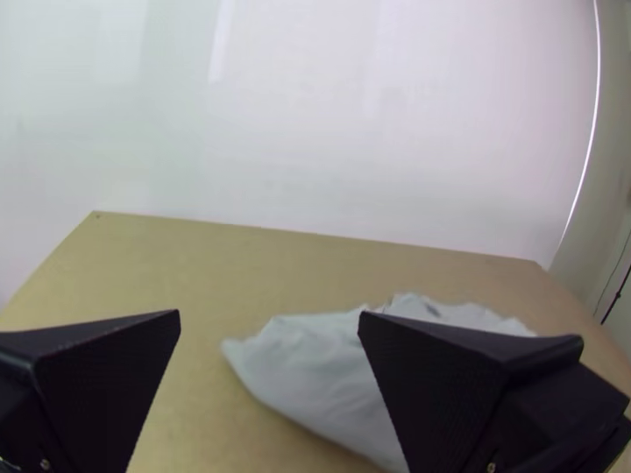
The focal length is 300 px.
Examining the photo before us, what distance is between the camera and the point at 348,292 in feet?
1.425

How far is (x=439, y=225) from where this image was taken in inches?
26.68

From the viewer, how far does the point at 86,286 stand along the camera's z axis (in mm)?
293

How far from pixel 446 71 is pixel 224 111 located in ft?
1.496

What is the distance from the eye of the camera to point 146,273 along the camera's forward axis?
35.5 centimetres

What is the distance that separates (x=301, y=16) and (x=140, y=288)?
1.647 ft

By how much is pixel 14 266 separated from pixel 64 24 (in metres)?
0.578

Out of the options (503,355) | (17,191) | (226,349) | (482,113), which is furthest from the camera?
(482,113)

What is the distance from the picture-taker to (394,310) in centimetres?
35.3

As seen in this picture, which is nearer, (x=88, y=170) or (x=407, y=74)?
(x=88, y=170)

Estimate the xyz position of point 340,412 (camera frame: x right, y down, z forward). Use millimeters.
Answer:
(28, 159, 243)

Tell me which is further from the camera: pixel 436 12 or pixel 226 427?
pixel 436 12

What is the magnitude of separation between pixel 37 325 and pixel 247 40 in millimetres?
517

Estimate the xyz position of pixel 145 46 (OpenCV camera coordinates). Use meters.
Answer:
(-0.274, -0.329, 0.378)

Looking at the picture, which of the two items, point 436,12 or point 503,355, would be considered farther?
point 436,12

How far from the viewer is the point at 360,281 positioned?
468 millimetres

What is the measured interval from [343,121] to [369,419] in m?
0.473

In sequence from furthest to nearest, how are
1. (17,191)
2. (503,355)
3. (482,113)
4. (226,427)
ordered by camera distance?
(482,113) → (17,191) → (226,427) → (503,355)

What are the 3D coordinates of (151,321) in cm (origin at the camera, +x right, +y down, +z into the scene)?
(-4.7, 2.5, 7.6)

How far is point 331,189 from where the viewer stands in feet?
1.892

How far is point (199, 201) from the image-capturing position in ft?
1.717

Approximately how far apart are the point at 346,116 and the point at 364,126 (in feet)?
0.131

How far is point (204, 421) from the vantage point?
0.201m
